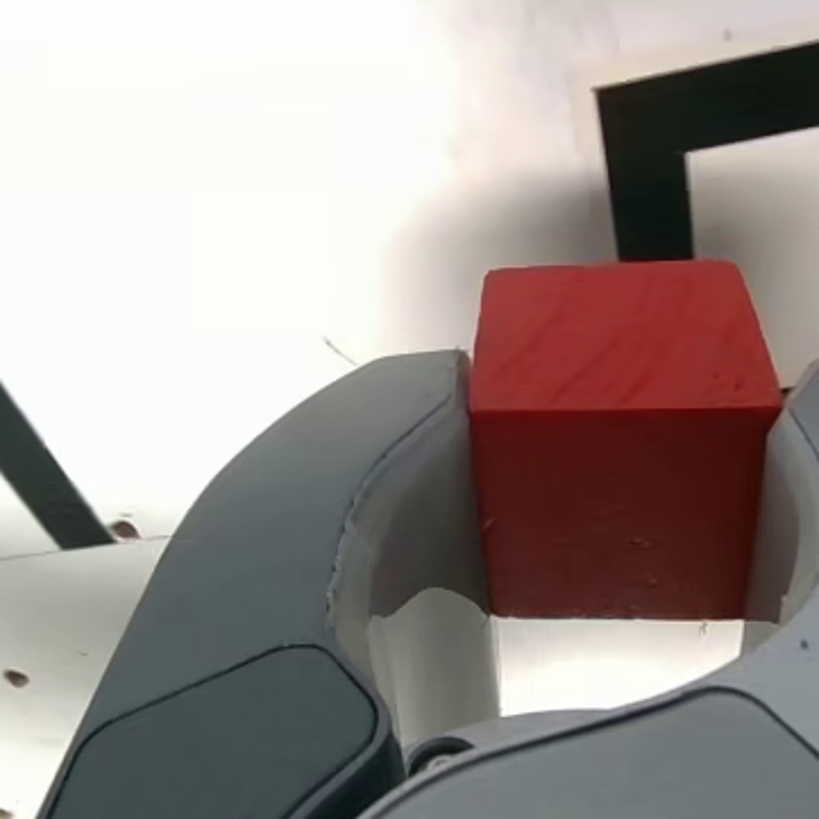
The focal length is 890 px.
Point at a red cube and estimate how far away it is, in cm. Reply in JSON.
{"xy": [620, 468], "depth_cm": 10.9}
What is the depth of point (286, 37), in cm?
18.3
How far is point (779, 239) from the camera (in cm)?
20.9
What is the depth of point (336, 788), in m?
0.065
